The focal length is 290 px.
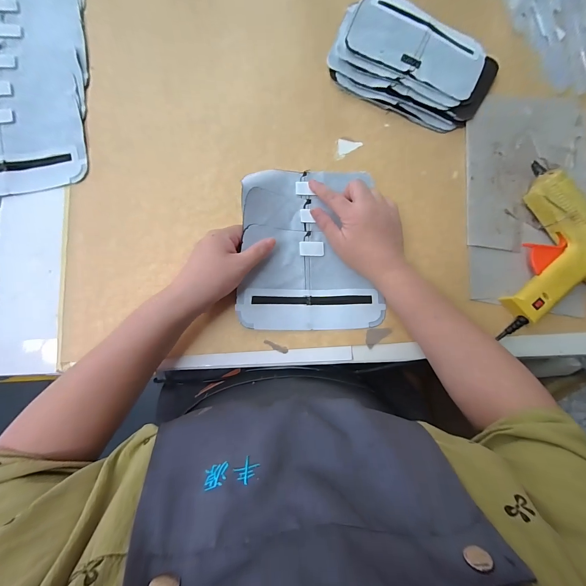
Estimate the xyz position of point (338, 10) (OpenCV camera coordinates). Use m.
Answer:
(0.069, -0.430, 0.434)

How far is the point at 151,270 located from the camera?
368 millimetres

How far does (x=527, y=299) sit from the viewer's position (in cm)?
36.7

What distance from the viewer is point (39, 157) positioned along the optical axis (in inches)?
15.04

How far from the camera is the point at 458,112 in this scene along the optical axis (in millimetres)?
410

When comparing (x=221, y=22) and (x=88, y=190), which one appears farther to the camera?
(x=221, y=22)

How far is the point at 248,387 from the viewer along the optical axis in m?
0.341

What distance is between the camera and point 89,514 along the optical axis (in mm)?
186

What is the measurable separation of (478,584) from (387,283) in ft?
0.847

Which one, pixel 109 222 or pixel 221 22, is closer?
pixel 109 222

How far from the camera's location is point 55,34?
40.7 cm

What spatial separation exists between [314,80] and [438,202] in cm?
25.2

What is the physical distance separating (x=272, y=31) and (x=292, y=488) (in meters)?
0.579

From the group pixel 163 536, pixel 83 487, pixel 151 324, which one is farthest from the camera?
pixel 151 324

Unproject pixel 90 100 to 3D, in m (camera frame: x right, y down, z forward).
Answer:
(-0.283, -0.269, 0.398)

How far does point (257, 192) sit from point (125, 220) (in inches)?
7.00

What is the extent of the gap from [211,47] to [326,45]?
17.1cm

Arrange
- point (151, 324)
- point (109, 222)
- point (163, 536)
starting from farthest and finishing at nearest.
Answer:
1. point (109, 222)
2. point (151, 324)
3. point (163, 536)

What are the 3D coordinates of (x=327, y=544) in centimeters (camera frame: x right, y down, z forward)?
(1.9, 13.9, 15.8)

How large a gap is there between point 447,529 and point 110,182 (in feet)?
1.623

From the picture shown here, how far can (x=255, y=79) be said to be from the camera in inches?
16.27

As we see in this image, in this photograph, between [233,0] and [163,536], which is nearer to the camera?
[163,536]

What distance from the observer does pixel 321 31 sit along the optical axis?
1.401 ft
